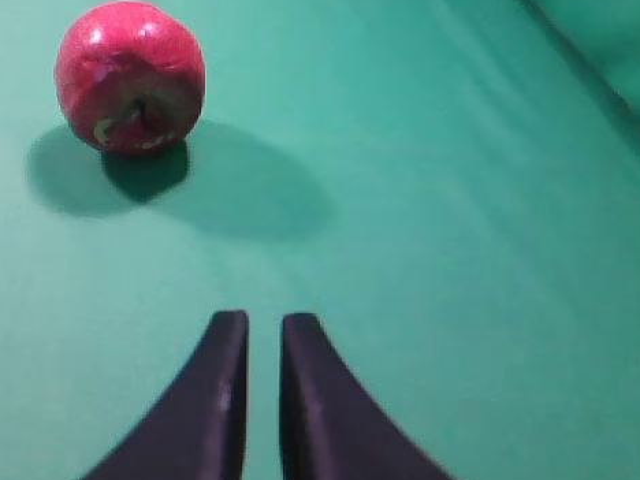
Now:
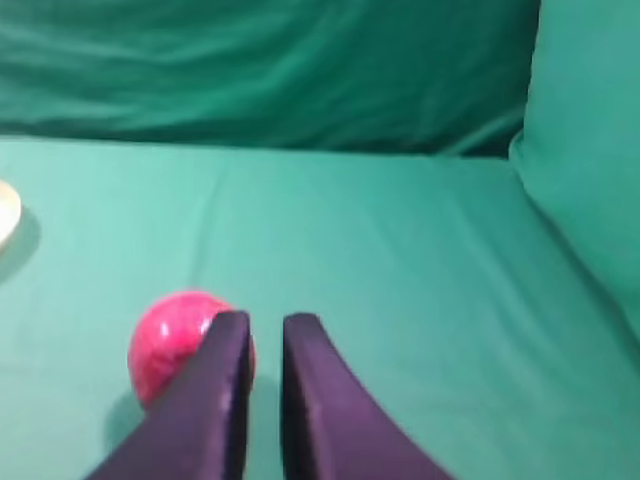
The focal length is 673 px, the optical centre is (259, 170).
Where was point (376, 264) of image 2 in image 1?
[345, 33]
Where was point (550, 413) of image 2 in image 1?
[526, 167]
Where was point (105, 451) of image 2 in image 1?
[28, 179]
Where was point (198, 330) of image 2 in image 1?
[140, 37]
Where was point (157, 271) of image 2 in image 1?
hidden
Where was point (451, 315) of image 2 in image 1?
[425, 80]
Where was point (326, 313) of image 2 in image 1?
[287, 72]
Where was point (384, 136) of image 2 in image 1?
out of view
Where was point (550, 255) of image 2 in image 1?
[533, 34]
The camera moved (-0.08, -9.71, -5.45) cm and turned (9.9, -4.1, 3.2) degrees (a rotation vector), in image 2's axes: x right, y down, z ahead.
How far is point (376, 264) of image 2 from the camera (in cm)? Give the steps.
Match in image 1: (345, 33)
Lens distortion: small
With the camera's turn undone = (345, 33) rotated by (-9.9, 4.1, -3.2) degrees = (388, 144)
Shift in y = 144 − 264 = -120 px
Pixels from centre = 144 − 170 = -26 px
Depth = (focal length × move down − pixels from centre × move ahead) ÷ shift = (673 × (-9.71) − (-26) × (-5.45)) ÷ (-120) = (-6534.83 − 141.7) ÷ (-120) = -6676.53 ÷ (-120) = 55.6 cm
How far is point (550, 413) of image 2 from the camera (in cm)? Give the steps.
Match in image 1: (526, 167)
Lens distortion: small
With the camera's turn undone = (526, 167) rotated by (-9.9, 4.1, -3.2) degrees = (590, 269)
Shift in y = 269 − 413 = -144 px
Pixels from centre = 269 − 170 = 99 px
Depth = (focal length × move down − pixels from centre × move ahead) ÷ shift = (673 × (-9.71) − 99 × (-5.45)) ÷ (-144) = (-6534.83 − (-539.55)) ÷ (-144) = -5995.28 ÷ (-144) = 41.6 cm
